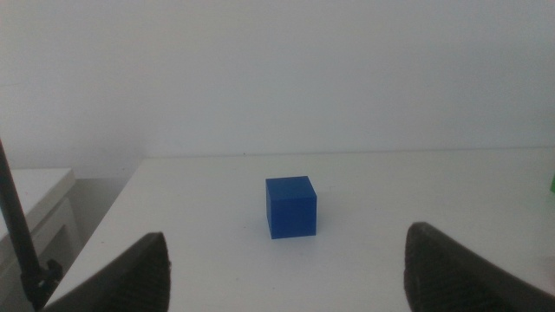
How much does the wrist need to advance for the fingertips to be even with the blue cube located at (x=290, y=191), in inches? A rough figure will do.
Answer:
12 in along the approach axis.
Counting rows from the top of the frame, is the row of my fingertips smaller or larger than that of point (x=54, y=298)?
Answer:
The row number is smaller for the fingertips.
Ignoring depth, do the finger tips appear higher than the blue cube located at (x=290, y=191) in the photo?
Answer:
No.
